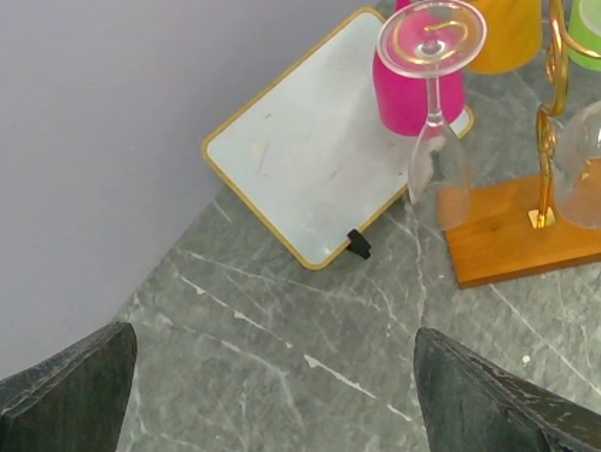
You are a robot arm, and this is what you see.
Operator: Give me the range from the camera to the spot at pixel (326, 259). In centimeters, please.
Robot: The spot at pixel (326, 259) lies at roughly 67.3 cm from the camera.
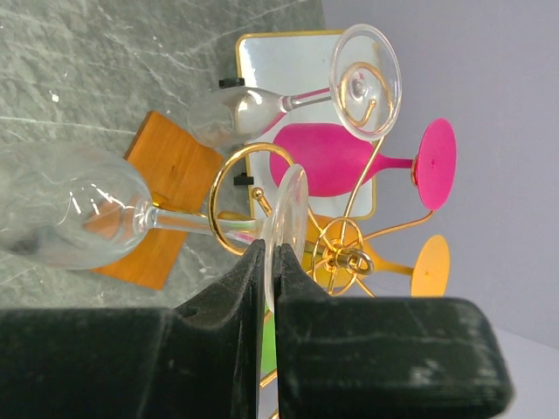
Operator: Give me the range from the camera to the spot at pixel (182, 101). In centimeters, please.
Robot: The spot at pixel (182, 101) lies at roughly 47.8 cm from the camera.
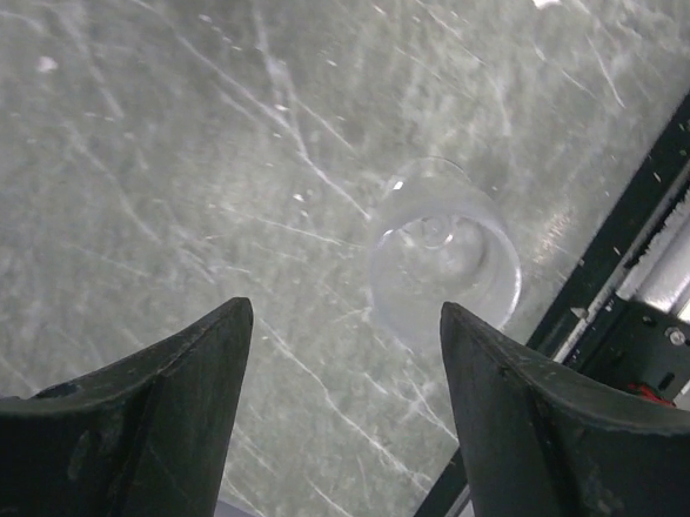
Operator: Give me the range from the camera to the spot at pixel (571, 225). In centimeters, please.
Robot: The spot at pixel (571, 225) lies at roughly 33.1 cm from the camera.
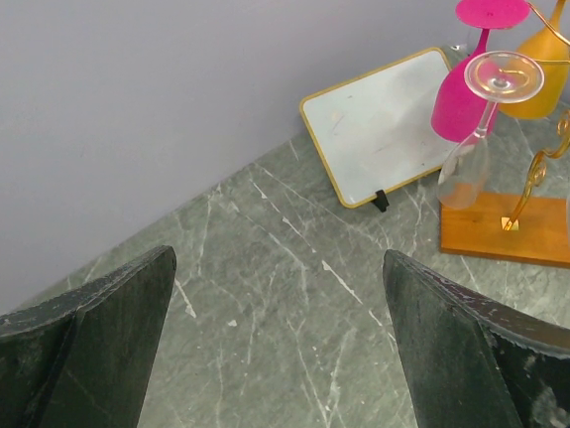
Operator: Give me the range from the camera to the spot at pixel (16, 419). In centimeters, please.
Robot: The spot at pixel (16, 419) lies at roughly 6.7 cm from the camera.
